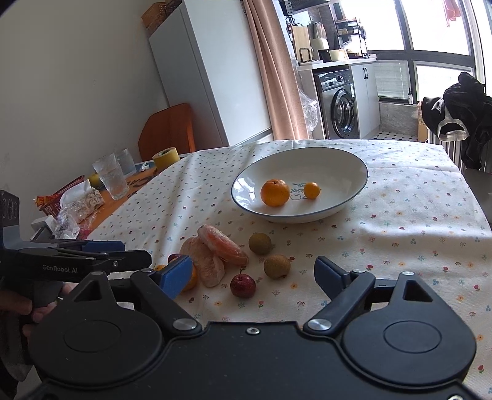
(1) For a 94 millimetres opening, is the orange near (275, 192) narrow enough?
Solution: Yes
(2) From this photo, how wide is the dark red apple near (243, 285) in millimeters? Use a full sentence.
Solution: The dark red apple near (243, 285) is roughly 26 millimetres across.
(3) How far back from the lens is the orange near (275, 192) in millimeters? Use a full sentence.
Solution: The camera is separated from the orange near (275, 192) by 321 millimetres.
